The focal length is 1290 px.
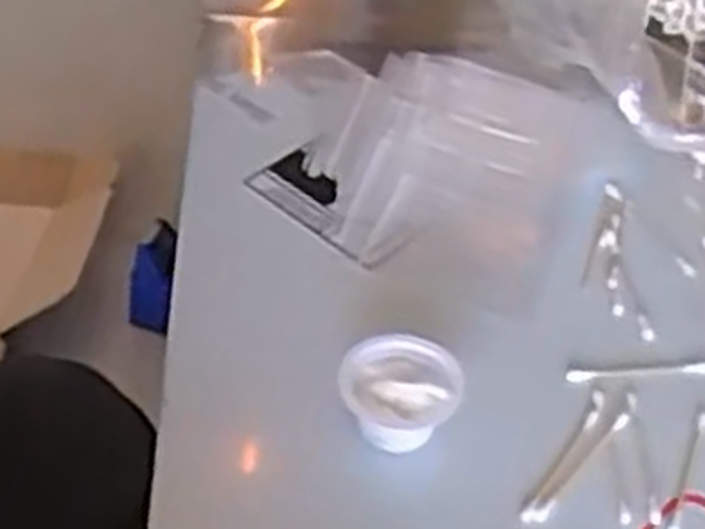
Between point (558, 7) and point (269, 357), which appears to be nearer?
point (269, 357)

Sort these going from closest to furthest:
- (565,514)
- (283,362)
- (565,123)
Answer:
(565,514) < (283,362) < (565,123)

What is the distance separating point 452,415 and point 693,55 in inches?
13.78

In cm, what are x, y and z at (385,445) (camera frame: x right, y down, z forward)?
(1.5, 7.9, 56.2)

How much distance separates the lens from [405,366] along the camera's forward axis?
0.571m

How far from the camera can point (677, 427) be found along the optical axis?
0.586 m

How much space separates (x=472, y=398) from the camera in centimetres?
58.3

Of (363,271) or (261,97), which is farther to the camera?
(261,97)

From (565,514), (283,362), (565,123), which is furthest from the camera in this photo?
(565,123)

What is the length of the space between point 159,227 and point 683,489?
714 millimetres

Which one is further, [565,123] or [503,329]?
[565,123]

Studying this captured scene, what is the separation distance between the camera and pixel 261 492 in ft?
1.832

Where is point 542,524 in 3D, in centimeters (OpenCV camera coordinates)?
(8.1, 11.1, 54.4)

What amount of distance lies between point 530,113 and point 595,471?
9.46 inches

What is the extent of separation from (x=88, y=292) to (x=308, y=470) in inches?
26.63

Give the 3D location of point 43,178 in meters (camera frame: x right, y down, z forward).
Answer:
(-0.326, -0.091, 1.388)

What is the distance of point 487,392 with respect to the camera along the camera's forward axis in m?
0.587

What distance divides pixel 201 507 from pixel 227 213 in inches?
7.39

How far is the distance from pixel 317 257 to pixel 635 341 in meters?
0.166

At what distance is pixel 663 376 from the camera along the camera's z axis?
0.607 meters

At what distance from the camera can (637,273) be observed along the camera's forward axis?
65.6 centimetres

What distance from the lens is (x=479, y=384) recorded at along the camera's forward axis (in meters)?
0.590

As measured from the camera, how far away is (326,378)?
1.967 feet
